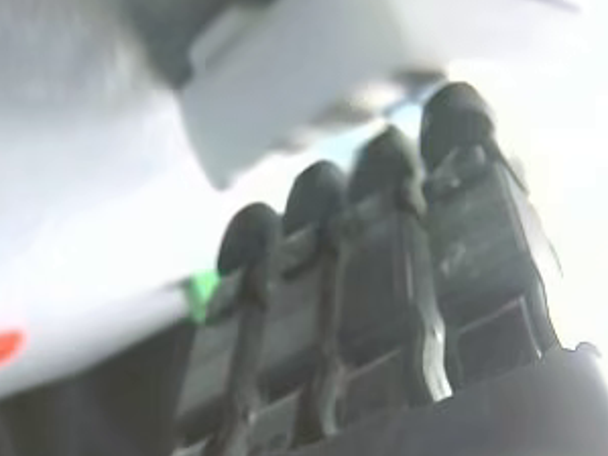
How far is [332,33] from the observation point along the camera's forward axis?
168mm

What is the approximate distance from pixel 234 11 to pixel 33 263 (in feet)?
0.598

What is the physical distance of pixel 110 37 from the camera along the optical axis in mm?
166

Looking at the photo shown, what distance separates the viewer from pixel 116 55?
6.85 inches

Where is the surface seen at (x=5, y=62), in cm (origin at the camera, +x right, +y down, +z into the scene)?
(-6.7, -3.7, 15.5)

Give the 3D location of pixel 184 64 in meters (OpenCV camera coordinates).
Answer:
(-0.033, -0.044, 0.193)

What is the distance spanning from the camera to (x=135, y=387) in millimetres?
809

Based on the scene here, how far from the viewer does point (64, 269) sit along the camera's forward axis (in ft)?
1.103

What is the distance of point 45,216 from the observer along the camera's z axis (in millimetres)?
257

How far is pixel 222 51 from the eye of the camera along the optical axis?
0.605ft

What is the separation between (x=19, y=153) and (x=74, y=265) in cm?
15.1

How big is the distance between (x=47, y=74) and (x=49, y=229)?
120 mm

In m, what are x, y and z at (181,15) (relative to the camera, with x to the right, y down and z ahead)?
(-0.030, -0.050, 0.170)

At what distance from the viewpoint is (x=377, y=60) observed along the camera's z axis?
0.536 ft

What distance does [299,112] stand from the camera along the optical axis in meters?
0.171
